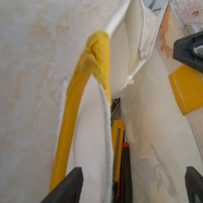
the spot at 126,183 z-depth (cm) ... 23.8
camera-to-spot at 73,12 distance (cm) ... 36.7
the spot at 8,171 observed depth (cm) ... 24.9
camera-to-spot at 51,69 distance (cm) ... 31.1
camera-to-spot at 81,179 distance (cm) ... 10.3
the spot at 125,141 range from camera (cm) ... 27.4
lens-to-spot at 32,147 distance (cm) ... 26.4
